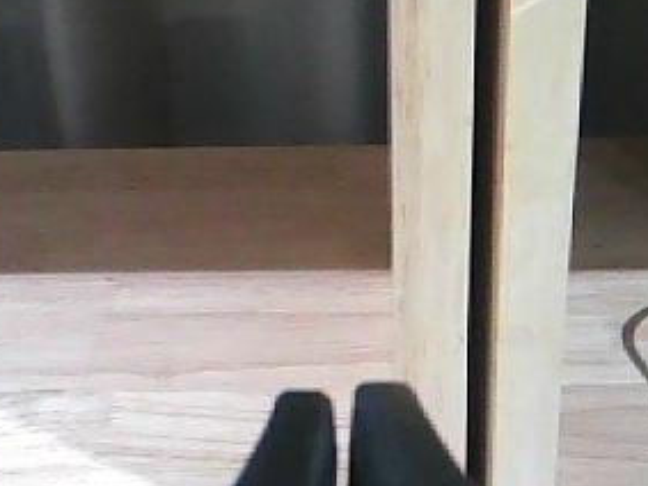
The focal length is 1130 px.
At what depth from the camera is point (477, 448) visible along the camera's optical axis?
30.7 cm

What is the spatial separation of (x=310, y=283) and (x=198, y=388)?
78 mm

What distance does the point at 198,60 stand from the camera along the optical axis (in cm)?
65.2

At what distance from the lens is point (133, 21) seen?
63.9 cm

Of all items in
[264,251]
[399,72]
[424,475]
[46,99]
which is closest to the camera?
[424,475]

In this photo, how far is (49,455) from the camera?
1.226ft

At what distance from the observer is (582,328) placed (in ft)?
1.407

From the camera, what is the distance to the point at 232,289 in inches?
18.03

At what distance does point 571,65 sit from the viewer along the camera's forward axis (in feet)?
0.807

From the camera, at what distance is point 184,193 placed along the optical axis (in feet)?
1.767

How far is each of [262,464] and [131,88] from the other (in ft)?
1.891

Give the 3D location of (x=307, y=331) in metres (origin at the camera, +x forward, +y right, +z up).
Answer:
(0.430, -0.006, -0.033)

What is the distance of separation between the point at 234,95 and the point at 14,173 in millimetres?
149

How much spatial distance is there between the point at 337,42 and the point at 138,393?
0.303 m

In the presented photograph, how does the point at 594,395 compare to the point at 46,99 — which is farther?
the point at 46,99

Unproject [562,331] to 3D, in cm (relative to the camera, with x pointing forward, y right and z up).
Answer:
(28.1, 5.9, -2.2)

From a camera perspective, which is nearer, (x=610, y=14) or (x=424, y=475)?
(x=424, y=475)

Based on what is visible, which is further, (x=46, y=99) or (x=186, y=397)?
(x=46, y=99)

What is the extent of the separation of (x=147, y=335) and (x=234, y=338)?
0.033 m

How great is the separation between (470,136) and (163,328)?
209 millimetres

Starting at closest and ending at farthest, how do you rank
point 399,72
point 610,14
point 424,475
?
point 424,475 → point 399,72 → point 610,14

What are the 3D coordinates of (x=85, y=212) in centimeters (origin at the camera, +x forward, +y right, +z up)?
(52.4, -10.9, 1.4)

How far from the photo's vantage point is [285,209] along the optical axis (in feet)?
1.704
